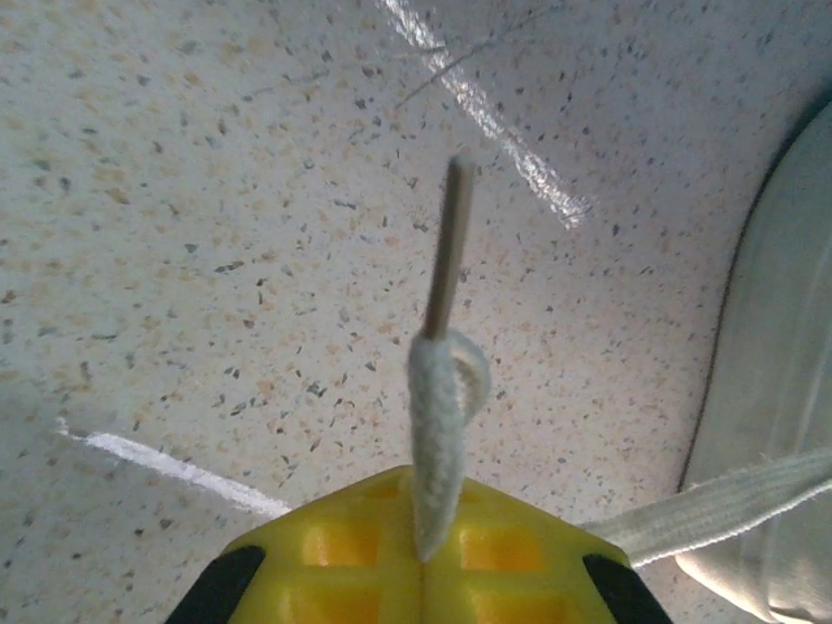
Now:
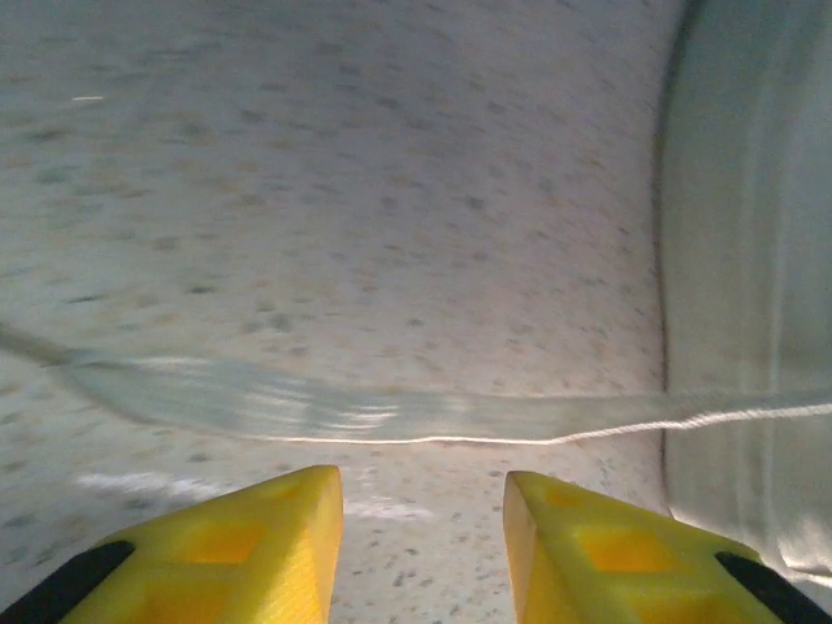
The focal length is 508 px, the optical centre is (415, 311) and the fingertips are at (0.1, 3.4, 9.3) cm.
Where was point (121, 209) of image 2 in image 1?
[394, 144]
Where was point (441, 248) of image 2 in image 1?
[584, 257]
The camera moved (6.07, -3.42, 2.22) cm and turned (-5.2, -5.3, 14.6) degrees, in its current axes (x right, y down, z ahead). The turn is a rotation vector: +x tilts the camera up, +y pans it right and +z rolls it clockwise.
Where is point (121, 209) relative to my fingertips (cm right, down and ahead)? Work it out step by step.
Match in image 1: (394, 144)
Lens distortion: small
With the camera's turn undone = (394, 144) rotated by (5.2, 5.3, -14.6) degrees = (392, 97)
Disparity in x = 392 - 121 = 271 px
Pixels from centre = 392 - 415 = -23 px
Depth = (focal length * move right - pixels from centre * move ahead) / disparity = (508 * 6.07 - (-23) * 2.22) / 271 = (3083.56 - (-51.06)) / 271 = 3134.62 / 271 = 11.6 cm
Right of the camera = (x - centre x) * depth / focal length = (121 - 415) * 11.6 / 508 = -6.7 cm
Down from the camera = (y - centre y) * depth / focal length = (209 - 311) * 11.6 / 508 = -2.3 cm
From the fingertips = (right, down, depth) - fingertips = (-6.7, -2.3, 11.6) - (0.1, 3.4, 9.3) = (-6.8, -5.7, 2.3) cm
Between the fingers? no
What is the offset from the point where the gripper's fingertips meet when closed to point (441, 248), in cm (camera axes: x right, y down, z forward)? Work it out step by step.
Match in image 1: (584, 257)
Lens distortion: small
With the camera's turn undone = (584, 257) rotated by (5.2, 5.3, -14.6) degrees = (615, 158)
Disparity in x = 615 - 441 = 174 px
Pixels from centre = 615 - 415 = 200 px
Depth = (focal length * move right - pixels from centre * move ahead) / disparity = (508 * 6.07 - 200 * 2.22) / 174 = (3083.56 - 444) / 174 = 2639.56 / 174 = 15.2 cm
Right of the camera = (x - centre x) * depth / focal length = (441 - 415) * 15.2 / 508 = 0.8 cm
Down from the camera = (y - centre y) * depth / focal length = (248 - 311) * 15.2 / 508 = -1.9 cm
From the fingertips = (right, down, depth) - fingertips = (0.8, -1.9, 15.2) - (0.1, 3.4, 9.3) = (0.7, -5.3, 5.9) cm
Between the fingers? no
